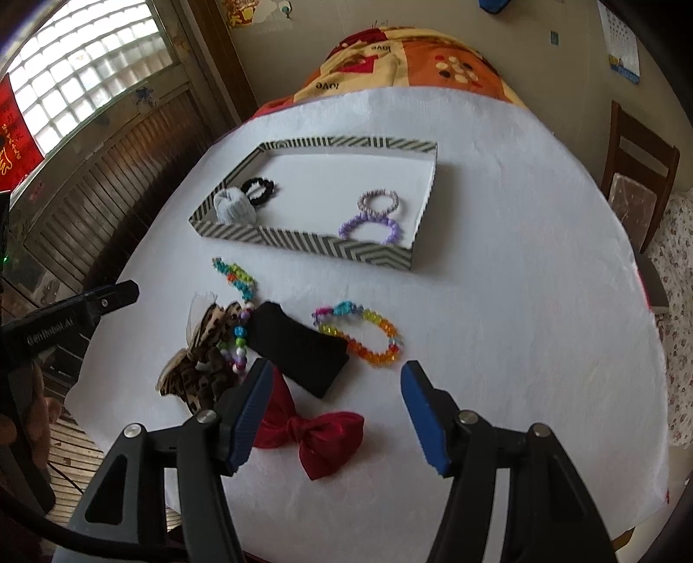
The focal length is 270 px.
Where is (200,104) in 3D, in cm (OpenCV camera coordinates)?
(-41.9, -59.7, 58.6)

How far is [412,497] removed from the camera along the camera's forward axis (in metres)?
0.158

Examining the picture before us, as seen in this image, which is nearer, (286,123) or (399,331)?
(399,331)

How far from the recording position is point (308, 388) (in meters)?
0.208

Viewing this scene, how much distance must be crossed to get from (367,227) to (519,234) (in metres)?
0.192

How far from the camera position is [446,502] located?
0.149 meters

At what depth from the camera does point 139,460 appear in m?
0.048

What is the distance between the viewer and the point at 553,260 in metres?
0.233

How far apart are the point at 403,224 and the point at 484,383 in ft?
0.652

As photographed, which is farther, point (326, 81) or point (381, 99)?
point (326, 81)

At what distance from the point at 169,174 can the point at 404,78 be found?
2.103ft

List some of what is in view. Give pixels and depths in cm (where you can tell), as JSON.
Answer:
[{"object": "striped tray", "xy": [303, 246], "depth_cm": 29.7}, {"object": "black pouch", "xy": [299, 348], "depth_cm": 22.0}, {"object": "red bow", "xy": [311, 432], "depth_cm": 18.4}, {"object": "patterned orange blanket", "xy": [403, 66]}, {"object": "multicolour bead strand", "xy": [236, 277]}, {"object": "purple bead bracelet", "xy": [370, 226]}]

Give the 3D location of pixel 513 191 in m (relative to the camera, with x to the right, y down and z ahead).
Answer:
(0.258, -0.151, 0.298)

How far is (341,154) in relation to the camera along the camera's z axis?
1.356 feet

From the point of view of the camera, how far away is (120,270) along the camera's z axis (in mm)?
476

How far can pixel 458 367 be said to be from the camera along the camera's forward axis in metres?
0.206

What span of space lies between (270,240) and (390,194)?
0.165 m
